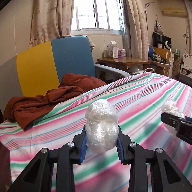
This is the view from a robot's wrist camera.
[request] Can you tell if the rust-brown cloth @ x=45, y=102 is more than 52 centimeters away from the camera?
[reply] no
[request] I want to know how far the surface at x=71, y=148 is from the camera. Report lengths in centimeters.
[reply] I'd say 6.8 centimeters.
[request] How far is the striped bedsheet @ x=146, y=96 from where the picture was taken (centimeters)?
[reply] About 28.8 centimeters.
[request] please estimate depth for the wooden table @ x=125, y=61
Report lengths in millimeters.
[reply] It's about 836 millimeters away.
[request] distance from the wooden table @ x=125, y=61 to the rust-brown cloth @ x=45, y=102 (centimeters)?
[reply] Close to 81.5 centimeters.
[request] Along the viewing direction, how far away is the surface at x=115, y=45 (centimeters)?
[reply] 98.0 centimeters, roughly.
